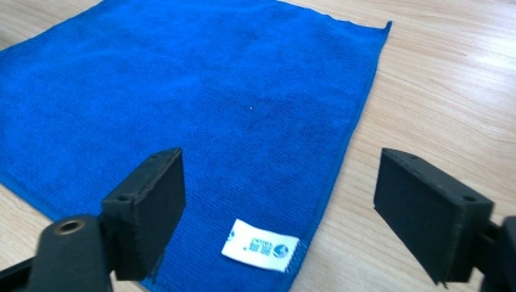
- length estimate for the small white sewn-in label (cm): 3.5
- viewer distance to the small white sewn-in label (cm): 14.3
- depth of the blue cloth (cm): 22.2
